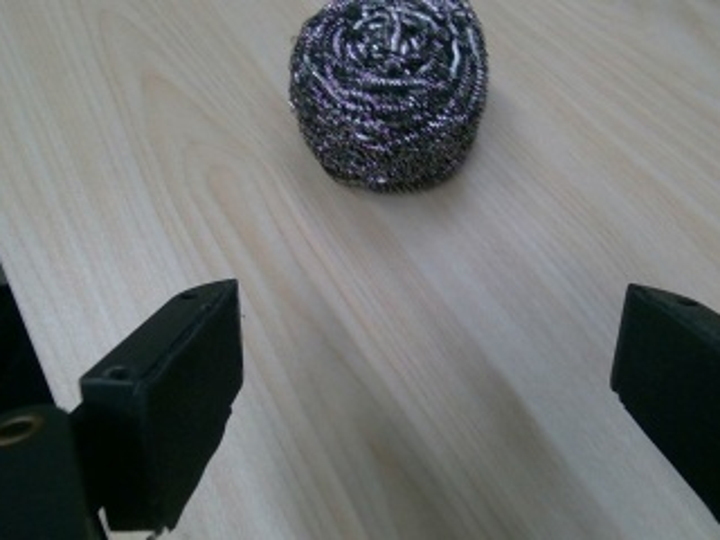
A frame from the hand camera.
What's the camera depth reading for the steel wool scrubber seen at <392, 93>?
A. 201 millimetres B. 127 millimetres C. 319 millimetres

B

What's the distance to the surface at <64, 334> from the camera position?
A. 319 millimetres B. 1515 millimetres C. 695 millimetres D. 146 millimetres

D

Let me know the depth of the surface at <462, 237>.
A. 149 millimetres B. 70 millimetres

A

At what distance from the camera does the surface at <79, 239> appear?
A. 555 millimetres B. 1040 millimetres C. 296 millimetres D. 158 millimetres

D

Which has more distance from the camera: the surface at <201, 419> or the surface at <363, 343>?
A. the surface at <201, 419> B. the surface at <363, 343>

B

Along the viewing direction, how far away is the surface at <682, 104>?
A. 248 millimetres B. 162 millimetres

B

